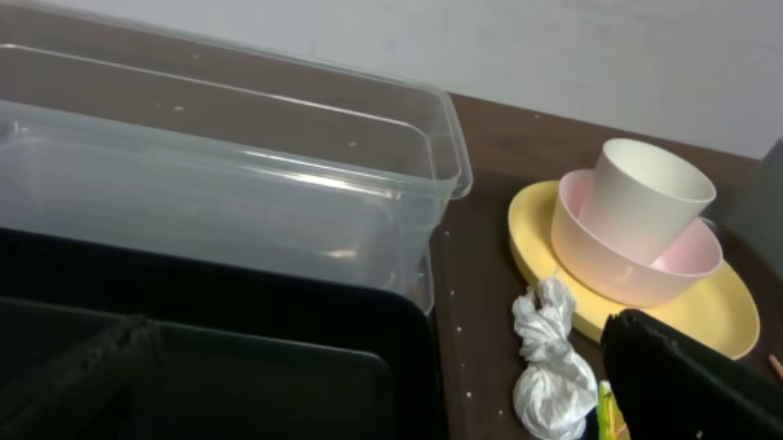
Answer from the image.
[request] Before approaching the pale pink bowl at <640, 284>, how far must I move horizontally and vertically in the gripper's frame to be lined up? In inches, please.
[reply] right 6.9 inches and down 5.9 inches
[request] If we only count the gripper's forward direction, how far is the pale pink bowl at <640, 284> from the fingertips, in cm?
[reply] 19.5 centimetres
